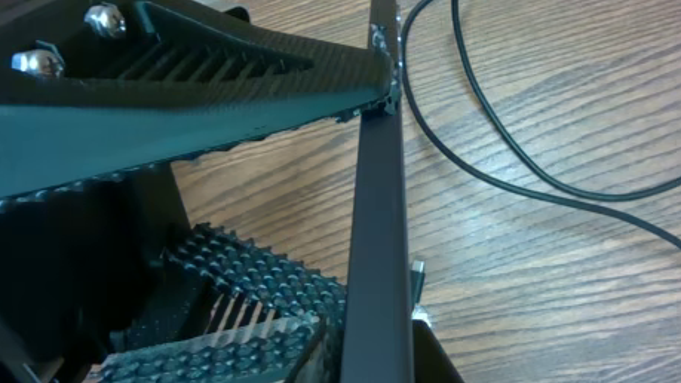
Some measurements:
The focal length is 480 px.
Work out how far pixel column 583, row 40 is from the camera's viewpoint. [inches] 12.6 inches.
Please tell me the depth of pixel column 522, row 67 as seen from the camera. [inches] 12.9 inches.
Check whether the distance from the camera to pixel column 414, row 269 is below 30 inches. Yep.
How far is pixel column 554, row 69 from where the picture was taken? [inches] 12.7 inches.
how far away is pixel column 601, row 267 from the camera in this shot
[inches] 11.4 inches.
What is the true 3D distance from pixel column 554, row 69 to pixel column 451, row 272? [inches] 6.3 inches.
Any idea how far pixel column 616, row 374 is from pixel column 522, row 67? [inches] 8.2 inches.
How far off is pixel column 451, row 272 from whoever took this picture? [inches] 12.3 inches.
